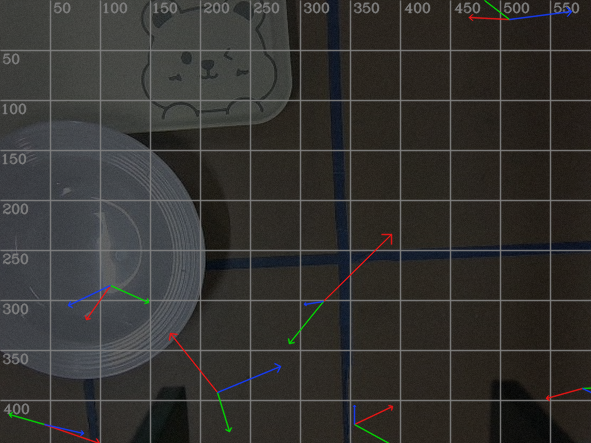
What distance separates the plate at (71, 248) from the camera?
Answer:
Depth: 44.9 cm.
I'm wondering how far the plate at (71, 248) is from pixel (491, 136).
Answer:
Somewhere around 38.2 cm.
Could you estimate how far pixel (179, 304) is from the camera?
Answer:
Roughly 43.1 cm.
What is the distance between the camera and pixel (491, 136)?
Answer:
That's 42.3 cm.
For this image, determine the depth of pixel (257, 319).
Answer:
Estimated at 46.0 cm.
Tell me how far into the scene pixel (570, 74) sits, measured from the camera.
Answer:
Approximately 41.2 cm.
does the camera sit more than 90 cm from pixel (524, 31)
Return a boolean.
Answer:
False
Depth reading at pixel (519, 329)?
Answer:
45.2 cm.
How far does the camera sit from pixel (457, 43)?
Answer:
41.1 cm or so.
